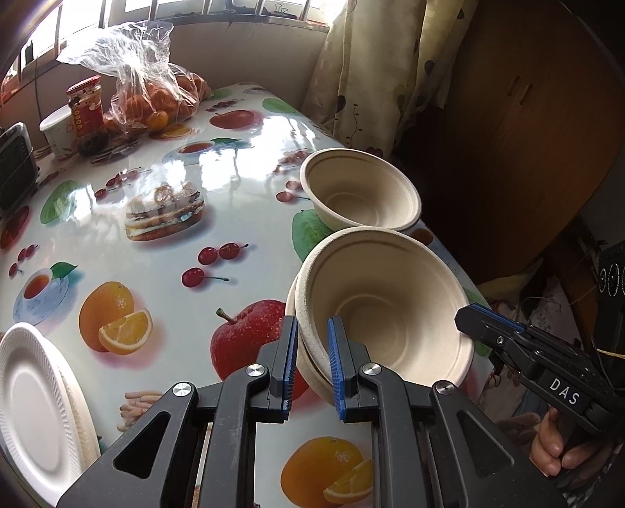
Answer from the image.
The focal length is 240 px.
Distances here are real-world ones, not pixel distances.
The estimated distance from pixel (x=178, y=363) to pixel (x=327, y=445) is 124 mm.
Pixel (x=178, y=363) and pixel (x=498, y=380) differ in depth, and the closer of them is pixel (x=178, y=363).
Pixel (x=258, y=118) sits 369 mm from the camera.
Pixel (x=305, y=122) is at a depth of 385 mm.
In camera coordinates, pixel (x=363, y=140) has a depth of 501 mm.
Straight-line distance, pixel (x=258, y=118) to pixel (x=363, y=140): 255 mm.
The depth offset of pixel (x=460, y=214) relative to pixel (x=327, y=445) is 628 mm.
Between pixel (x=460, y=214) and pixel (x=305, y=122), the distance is 691 mm.
